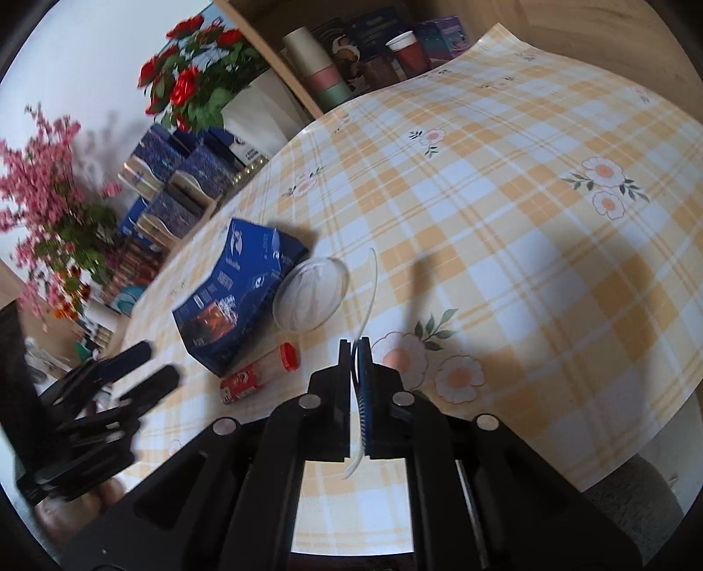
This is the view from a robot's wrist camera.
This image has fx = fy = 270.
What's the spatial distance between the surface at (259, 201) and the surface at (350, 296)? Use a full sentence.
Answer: From the surface at (259, 201) to the surface at (350, 296) it is 0.296 meters.
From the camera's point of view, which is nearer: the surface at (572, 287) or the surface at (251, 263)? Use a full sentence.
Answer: Of the surface at (572, 287) and the surface at (251, 263), the shallower in depth is the surface at (572, 287).
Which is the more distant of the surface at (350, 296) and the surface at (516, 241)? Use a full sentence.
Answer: Between the surface at (350, 296) and the surface at (516, 241), the object deeper in the scene is the surface at (350, 296).
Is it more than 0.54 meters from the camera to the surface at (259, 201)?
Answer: no
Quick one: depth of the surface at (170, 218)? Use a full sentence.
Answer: Along the camera's viewing axis, the surface at (170, 218) is 0.695 meters out.
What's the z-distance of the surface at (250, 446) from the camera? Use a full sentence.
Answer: Relative to the camera, the surface at (250, 446) sits at a depth of 0.065 meters.
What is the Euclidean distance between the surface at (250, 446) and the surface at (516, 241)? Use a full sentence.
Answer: The segment joining the surface at (250, 446) and the surface at (516, 241) has a length of 0.172 meters.
